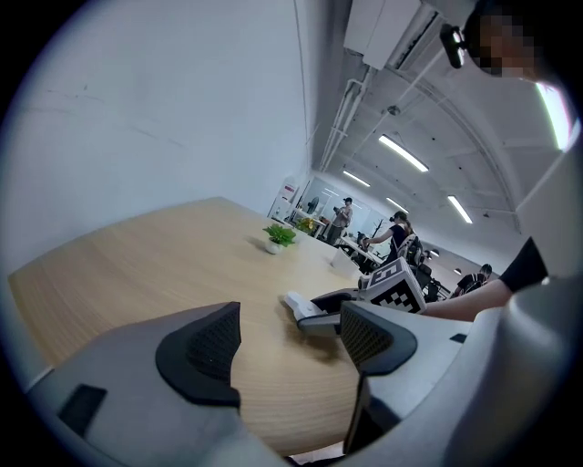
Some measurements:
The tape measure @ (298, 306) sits 24.2cm from the camera.
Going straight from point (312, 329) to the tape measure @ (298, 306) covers 5.6cm.
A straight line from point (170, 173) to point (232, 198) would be 68.9cm long.
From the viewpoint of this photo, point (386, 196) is 469.8cm away.
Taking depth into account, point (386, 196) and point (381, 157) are 154.5cm apart.
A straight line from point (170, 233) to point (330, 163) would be 577.0cm long.
